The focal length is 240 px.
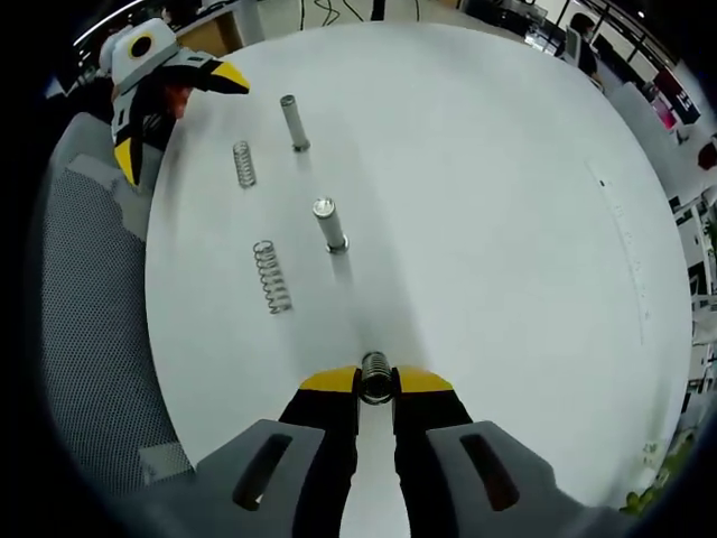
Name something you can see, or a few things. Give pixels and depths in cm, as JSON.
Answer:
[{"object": "spring", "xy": [378, 378], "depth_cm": 10.8}]

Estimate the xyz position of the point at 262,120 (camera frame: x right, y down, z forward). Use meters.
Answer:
(-0.116, -0.161, 0.209)

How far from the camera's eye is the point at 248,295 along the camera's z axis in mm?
160

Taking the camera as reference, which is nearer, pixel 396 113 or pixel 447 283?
pixel 447 283

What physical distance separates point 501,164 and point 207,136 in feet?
1.090

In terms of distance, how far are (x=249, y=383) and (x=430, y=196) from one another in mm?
202

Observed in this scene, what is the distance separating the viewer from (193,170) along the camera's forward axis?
193mm

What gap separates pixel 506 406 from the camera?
138 millimetres

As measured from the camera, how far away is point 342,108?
8.34 inches

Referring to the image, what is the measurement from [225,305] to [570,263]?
30.9cm

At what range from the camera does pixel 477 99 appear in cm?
22.7

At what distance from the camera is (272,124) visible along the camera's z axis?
20.6 centimetres

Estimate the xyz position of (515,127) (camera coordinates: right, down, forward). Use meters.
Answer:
(0.184, -0.171, 0.215)

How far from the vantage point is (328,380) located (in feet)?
0.306

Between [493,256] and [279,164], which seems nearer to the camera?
[493,256]

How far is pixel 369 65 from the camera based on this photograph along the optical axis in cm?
24.1

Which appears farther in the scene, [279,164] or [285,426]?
[279,164]

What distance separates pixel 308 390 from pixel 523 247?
19.3cm
